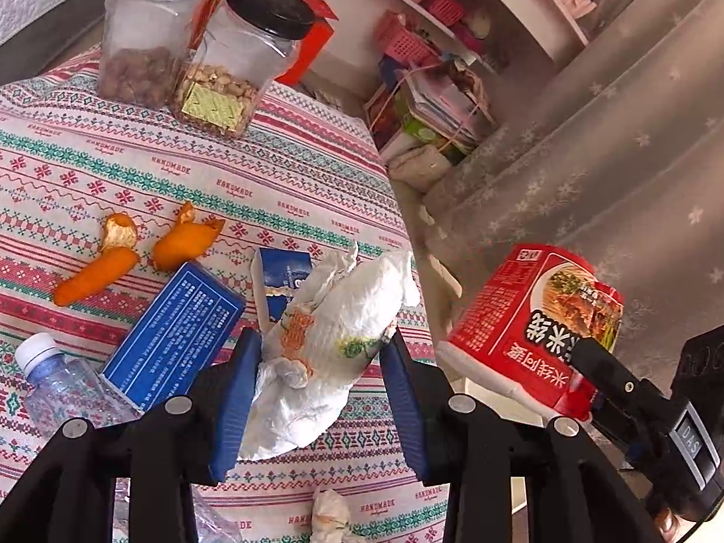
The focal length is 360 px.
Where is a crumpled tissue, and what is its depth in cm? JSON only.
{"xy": [328, 347], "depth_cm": 10.9}
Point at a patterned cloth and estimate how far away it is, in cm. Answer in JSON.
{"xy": [37, 190], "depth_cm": 23.3}
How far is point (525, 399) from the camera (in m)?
0.151
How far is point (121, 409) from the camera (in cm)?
17.8
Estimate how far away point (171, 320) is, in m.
0.221
